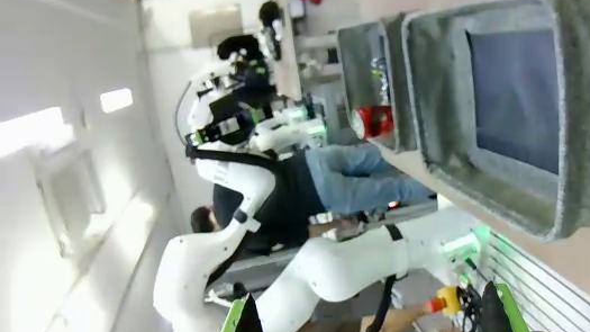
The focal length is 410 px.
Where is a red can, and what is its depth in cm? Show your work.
Location: (373, 122)
Opposite edges: (370, 107), (374, 136)
Apparent size = sqrt((374 - 370)^2 + (136 - 107)^2) = 29 px
Real size: about 4.8 cm
Distance from the camera = focal length * real size / apparent size = 410 * 4.8 / 29 = 67.9 cm
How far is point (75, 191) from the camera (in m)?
2.63
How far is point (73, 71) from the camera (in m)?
2.85
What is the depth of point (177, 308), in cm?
78.2
